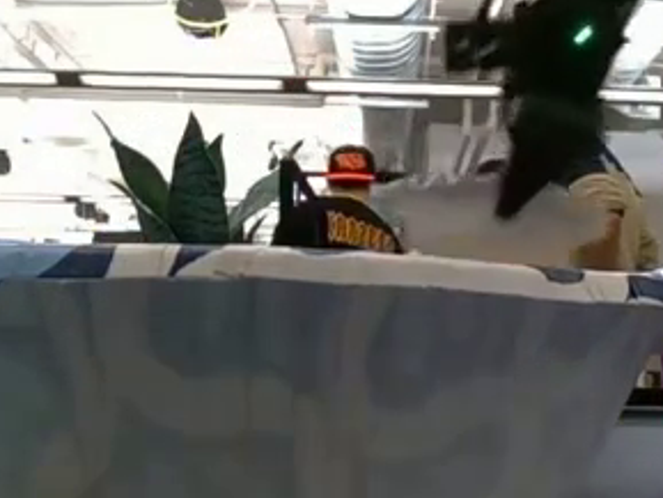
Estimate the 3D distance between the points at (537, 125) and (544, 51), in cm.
7.6
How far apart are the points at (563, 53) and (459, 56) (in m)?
0.065
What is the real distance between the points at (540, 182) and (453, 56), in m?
0.107
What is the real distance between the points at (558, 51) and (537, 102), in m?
0.067
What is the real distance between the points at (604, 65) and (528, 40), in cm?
5.3
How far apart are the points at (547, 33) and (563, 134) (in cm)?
8.6
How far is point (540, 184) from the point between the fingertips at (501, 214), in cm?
4.1
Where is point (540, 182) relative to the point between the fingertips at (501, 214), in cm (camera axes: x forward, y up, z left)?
-3.0, 1.9, -2.3
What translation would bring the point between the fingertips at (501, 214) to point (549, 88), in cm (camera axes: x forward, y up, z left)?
-6.7, 7.3, -2.2
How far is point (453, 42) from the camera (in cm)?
45.7
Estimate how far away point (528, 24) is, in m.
0.464
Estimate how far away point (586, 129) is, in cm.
41.9
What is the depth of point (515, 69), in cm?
47.3
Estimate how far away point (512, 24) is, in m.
0.469
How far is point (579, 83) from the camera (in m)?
0.474
